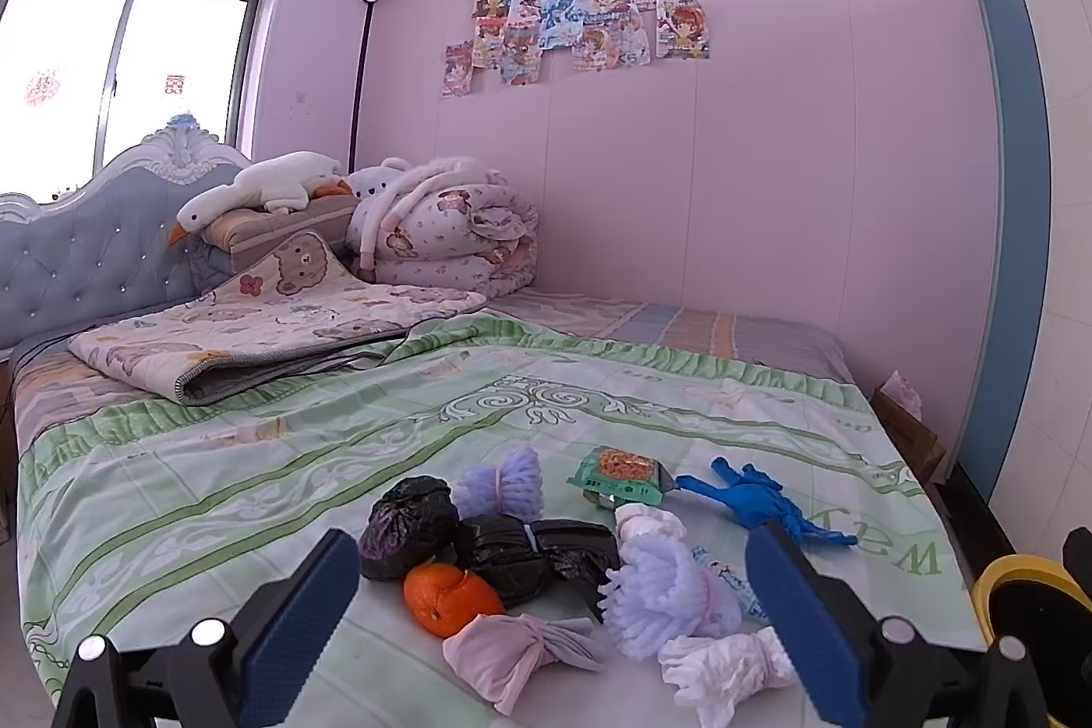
The goose plush located at (279, 184) lies at roughly 142 centimetres from the camera.
The actual length of the green snack packet is close to 8 centimetres.
The distance between the lens and the blue glove is 36 centimetres.
